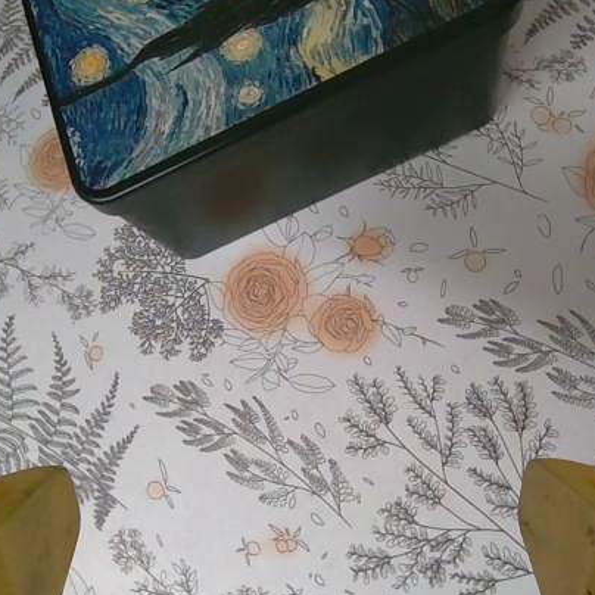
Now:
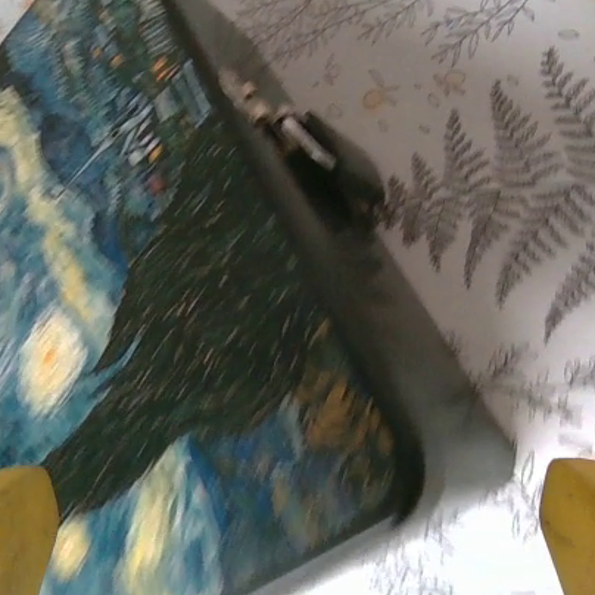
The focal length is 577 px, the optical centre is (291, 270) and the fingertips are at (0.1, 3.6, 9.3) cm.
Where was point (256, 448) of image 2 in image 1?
out of view
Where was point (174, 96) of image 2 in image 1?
out of view
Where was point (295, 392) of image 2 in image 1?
out of view
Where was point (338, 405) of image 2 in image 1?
out of view
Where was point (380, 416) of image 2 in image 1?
out of view
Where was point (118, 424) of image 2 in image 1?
out of view
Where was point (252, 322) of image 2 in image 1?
out of view
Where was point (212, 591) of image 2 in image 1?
[377, 50]
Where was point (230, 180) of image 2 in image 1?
out of view
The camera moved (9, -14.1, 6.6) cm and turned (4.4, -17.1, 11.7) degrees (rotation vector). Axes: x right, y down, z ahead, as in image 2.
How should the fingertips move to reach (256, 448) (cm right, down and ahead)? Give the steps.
Match in image 1: out of view, so can't triangulate
Estimated depth ~ 12.6 cm
Right of the camera = (x - centre x) * depth / focal length = (256 - 291) * 12.6 / 577 = -0.8 cm
Down from the camera = (y - centre y) * depth / focal length = (448 - 270) * 12.6 / 577 = 3.9 cm
Offset = (right, down, depth) - fingertips = (-0.8, 3.9, 12.6) - (0.1, 3.6, 9.3) = (-0.9, 0.3, 3.3) cm
Between the fingers? no
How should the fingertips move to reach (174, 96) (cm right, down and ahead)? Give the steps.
Match in image 1: out of view, so can't triangulate
Estimated depth ~ 17.2 cm
Right of the camera = (x - centre x) * depth / focal length = (174 - 291) * 17.2 / 577 = -3.5 cm
Down from the camera = (y - centre y) * depth / focal length = (96 - 270) * 17.2 / 577 = -5.2 cm
Offset = (right, down, depth) - fingertips = (-3.5, -5.2, 17.2) - (0.1, 3.6, 9.3) = (-3.6, -8.8, 7.9) cm
Between the fingers? no
